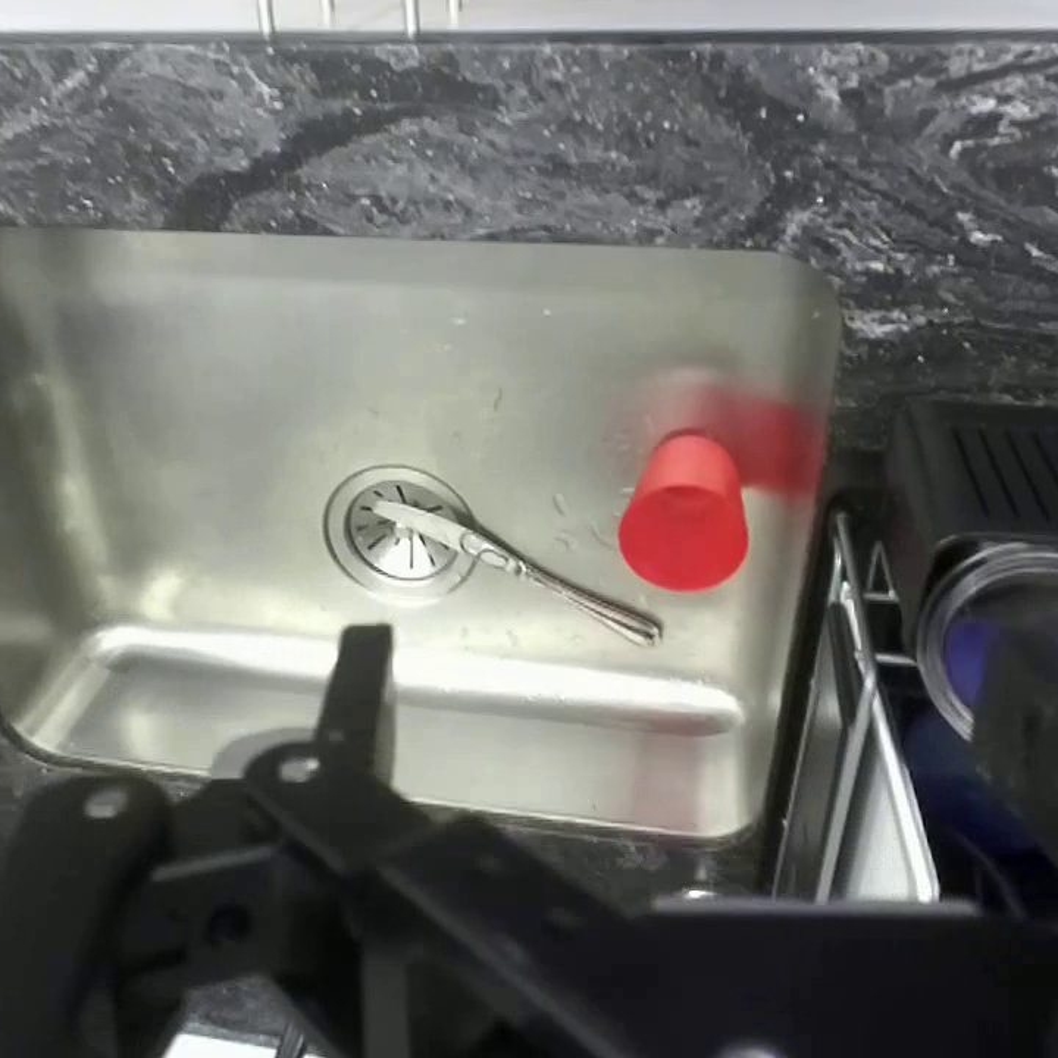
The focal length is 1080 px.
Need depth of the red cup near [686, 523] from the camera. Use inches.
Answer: Roughly 24.9in from the viewpoint.
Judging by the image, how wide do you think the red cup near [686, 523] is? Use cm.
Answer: About 6.8cm.
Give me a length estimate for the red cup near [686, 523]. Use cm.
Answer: I'd say 10.0cm.
